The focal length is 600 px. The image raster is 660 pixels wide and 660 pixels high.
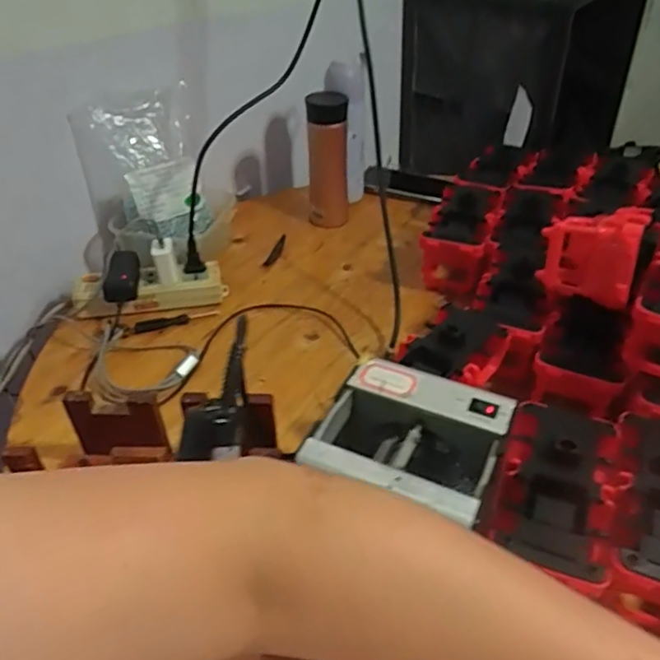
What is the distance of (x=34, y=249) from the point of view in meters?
0.824

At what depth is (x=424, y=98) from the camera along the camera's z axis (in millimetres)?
1284

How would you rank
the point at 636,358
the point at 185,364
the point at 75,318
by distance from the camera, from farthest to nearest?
the point at 75,318, the point at 185,364, the point at 636,358

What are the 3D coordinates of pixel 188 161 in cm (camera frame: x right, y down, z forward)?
(-19.4, -23.0, 82.0)

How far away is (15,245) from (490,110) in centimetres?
88.8

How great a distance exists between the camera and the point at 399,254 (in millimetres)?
877

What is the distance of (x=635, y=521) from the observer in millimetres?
442

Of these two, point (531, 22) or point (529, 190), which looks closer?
point (529, 190)

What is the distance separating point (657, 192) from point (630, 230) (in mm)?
355

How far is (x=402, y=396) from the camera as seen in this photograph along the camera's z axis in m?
0.449

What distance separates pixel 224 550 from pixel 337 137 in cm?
75.6

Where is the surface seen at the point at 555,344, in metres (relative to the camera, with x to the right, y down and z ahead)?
(0.217, 0.014, 0.580)

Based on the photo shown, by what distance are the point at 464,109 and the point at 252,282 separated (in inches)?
25.79

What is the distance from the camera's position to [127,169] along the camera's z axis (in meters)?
0.819

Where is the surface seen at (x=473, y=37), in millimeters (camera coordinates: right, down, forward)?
(268, -545, 1119)

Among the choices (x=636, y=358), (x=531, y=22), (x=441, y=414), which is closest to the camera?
(x=441, y=414)

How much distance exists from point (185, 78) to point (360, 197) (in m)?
0.333

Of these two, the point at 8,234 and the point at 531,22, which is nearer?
the point at 8,234

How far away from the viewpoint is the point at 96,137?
797mm

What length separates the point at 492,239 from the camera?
73.3 cm

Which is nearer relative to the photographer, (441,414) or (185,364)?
(441,414)

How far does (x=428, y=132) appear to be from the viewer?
1310 mm

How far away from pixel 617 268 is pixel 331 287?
1.258ft
